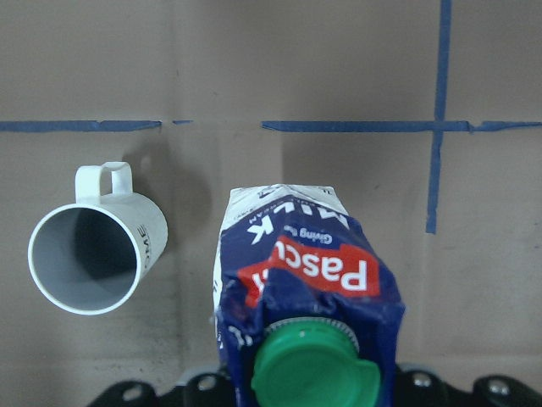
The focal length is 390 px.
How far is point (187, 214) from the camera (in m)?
0.377
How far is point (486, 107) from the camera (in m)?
0.365
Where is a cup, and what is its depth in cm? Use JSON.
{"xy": [93, 248], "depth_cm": 37.2}
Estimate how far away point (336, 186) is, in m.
0.376
